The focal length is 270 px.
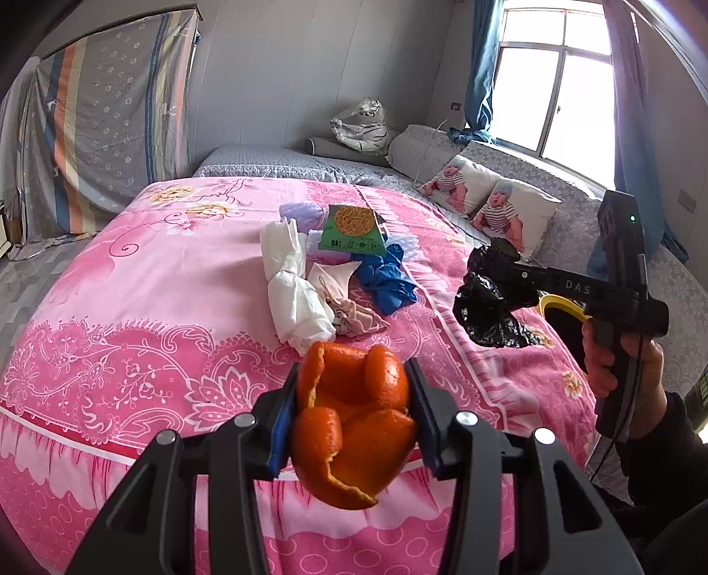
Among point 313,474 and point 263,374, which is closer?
point 313,474

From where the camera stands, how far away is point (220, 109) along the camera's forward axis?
1.640m

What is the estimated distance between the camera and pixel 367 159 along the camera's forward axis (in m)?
2.123

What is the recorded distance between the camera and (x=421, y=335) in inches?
10.39

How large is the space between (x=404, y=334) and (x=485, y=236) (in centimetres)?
111.9

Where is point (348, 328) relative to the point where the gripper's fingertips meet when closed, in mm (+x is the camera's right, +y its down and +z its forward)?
(-6, -10, 107)

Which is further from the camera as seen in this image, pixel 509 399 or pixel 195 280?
pixel 195 280

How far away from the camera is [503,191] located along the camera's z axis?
116.0cm

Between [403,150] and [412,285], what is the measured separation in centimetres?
219.4

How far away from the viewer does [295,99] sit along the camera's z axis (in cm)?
183.8

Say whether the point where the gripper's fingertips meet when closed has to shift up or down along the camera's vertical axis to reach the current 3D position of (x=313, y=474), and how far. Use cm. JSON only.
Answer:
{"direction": "down", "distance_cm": 1.9}

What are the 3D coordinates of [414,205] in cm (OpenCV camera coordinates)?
(14.6, -23.1, 62.4)

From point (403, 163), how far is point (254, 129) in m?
1.315

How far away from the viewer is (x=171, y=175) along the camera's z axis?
142.2 cm

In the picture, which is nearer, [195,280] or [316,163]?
[195,280]

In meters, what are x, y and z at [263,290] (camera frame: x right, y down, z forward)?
(-0.094, -0.011, 0.271)

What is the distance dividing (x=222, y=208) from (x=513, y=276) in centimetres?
44.7

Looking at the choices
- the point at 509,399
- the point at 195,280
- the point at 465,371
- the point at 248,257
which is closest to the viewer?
the point at 509,399

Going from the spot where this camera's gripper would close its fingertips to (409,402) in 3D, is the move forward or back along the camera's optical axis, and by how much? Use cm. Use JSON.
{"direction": "back", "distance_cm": 3.7}

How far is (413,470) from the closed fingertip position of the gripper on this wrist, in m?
0.085

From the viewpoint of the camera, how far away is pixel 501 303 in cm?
19.8

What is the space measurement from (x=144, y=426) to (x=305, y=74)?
2586mm

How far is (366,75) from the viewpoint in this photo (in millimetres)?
1864

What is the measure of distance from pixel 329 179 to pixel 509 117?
163.5cm

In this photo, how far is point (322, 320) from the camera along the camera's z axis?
207 millimetres

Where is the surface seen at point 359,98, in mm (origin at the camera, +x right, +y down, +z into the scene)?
(39, -1863, 2005)

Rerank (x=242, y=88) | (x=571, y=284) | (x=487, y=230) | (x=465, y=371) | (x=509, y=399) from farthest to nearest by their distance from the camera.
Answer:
(x=242, y=88), (x=487, y=230), (x=465, y=371), (x=509, y=399), (x=571, y=284)
